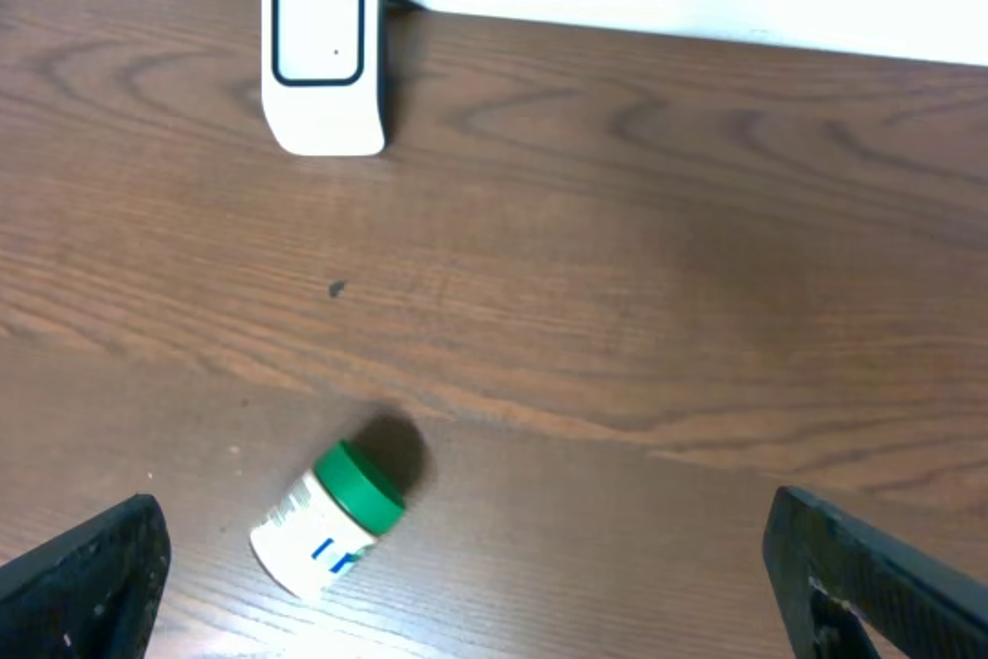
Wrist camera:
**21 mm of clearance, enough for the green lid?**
Nope

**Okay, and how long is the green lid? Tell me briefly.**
62 mm or so.

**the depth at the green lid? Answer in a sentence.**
It's 375 mm away.

